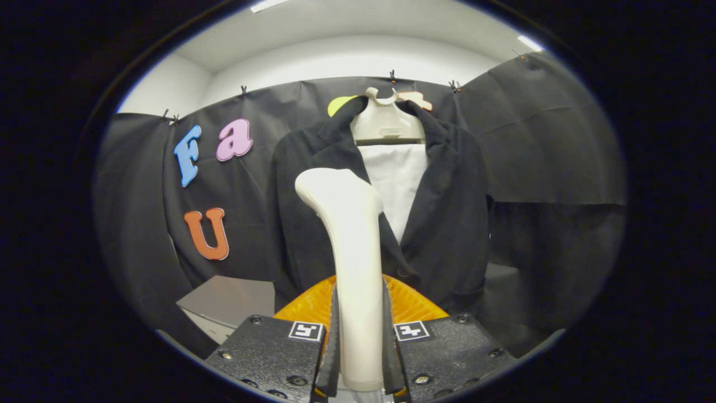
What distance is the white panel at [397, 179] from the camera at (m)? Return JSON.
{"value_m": 0.277}
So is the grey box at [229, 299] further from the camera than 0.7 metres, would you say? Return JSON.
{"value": false}
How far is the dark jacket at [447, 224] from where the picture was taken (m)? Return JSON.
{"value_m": 0.274}
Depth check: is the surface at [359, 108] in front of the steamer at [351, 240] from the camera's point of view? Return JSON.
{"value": false}
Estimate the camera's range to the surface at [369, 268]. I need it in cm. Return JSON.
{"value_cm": 11.4}
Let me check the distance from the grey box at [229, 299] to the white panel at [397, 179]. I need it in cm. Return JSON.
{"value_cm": 62.4}
